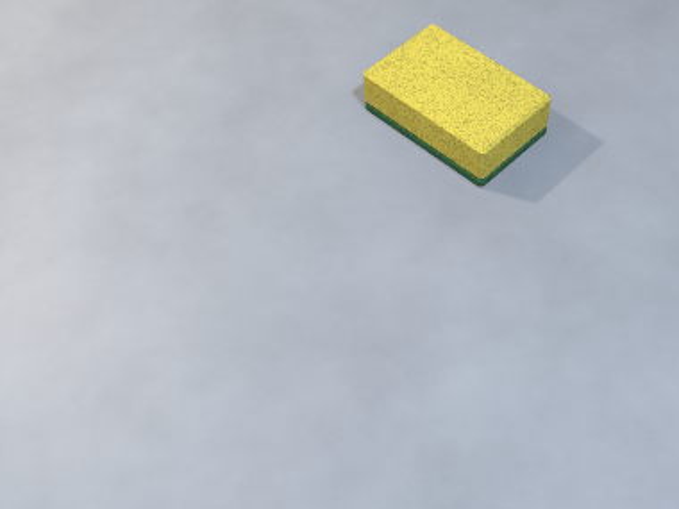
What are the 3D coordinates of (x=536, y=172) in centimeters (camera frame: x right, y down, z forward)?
(11.2, -4.7, 54.9)

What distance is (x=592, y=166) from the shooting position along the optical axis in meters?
0.548

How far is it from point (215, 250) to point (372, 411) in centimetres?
12.9

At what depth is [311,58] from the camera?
2.021 ft

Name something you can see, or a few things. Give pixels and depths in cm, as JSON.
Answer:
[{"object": "sponge", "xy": [456, 104], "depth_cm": 54.2}]

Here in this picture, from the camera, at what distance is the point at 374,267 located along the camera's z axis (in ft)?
1.694

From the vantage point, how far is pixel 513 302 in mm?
497

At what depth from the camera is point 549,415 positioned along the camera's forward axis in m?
0.457

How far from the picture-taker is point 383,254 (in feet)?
1.709

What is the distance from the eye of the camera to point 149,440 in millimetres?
465

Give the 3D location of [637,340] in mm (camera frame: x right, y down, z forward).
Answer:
(149, 43, 478)

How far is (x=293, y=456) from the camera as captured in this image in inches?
17.88
